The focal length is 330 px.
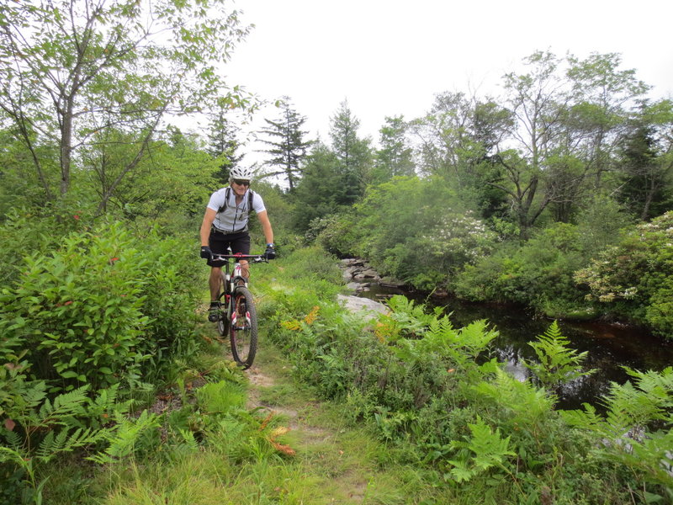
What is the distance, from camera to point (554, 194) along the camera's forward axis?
19.4 m

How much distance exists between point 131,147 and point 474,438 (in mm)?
7883

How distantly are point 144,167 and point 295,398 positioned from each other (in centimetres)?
750

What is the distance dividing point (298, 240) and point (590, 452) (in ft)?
76.0

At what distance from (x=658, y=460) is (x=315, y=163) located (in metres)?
29.1

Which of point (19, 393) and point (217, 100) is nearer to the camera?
point (19, 393)

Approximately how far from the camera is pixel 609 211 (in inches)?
459

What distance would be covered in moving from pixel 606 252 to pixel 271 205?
17582mm

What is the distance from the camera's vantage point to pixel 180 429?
2.31m

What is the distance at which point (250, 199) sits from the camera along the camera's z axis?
14.1 feet

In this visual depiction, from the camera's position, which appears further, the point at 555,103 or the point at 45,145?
the point at 555,103

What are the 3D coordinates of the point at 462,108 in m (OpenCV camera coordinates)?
(8.98, -10.31, 23.39)

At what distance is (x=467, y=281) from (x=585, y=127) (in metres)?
12.9

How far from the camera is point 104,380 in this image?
2.21 metres

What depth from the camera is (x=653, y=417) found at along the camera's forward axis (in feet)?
7.70

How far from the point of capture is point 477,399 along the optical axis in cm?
284

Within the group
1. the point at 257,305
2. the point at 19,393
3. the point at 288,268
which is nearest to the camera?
the point at 19,393

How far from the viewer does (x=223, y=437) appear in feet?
7.73

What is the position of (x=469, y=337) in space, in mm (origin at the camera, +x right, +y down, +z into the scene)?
(1310, 831, 3217)

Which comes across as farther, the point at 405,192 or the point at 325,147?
the point at 325,147

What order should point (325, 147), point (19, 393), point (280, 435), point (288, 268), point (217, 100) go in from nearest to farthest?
point (19, 393), point (280, 435), point (217, 100), point (288, 268), point (325, 147)

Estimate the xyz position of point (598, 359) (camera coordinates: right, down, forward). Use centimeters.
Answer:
(621, 254, 776)

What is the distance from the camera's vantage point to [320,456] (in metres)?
2.46
